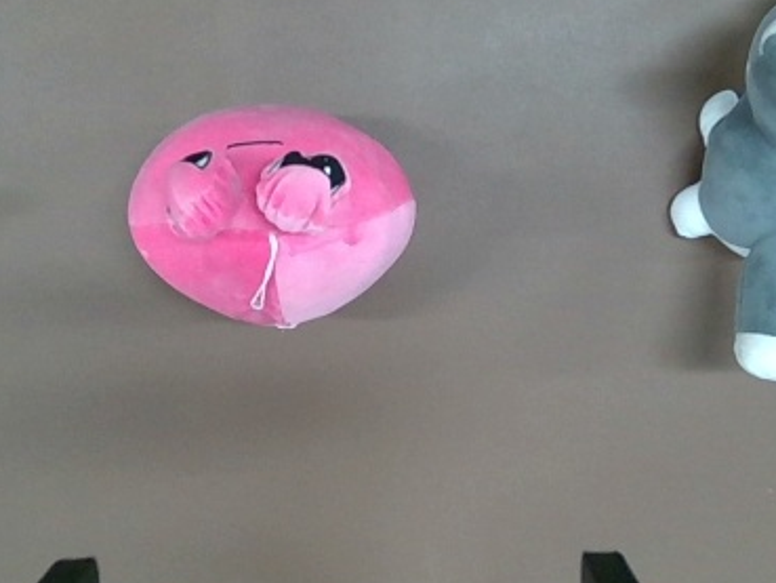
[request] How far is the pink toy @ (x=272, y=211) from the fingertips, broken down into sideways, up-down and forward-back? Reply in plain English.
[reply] 5.4 centimetres to the left, 6.0 centimetres up and 28.8 centimetres forward in the gripper frame.
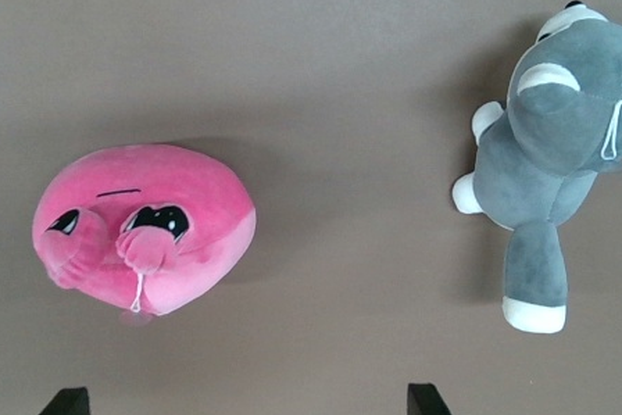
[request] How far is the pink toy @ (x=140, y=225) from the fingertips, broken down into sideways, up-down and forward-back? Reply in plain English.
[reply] 8.5 centimetres to the left, 1.8 centimetres up and 20.6 centimetres forward in the gripper frame.
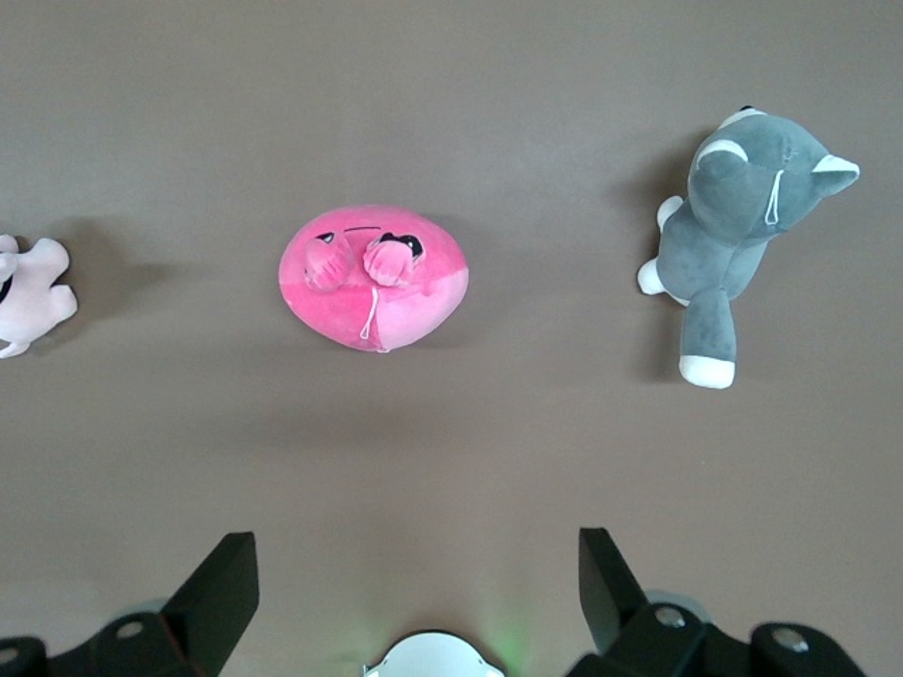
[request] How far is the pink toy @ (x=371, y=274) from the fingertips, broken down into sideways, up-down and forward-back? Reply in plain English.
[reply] 5.6 centimetres to the left, 8.1 centimetres up and 30.5 centimetres forward in the gripper frame.
